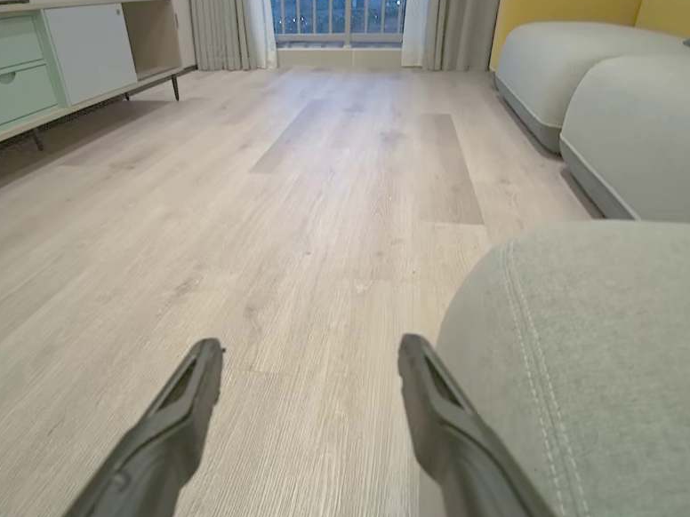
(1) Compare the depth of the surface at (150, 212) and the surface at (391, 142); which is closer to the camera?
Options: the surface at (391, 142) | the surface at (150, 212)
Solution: the surface at (150, 212)
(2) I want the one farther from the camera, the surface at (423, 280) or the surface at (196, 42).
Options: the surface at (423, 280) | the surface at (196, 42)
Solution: the surface at (196, 42)
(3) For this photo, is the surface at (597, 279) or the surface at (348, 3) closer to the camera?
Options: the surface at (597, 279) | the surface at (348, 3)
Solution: the surface at (597, 279)
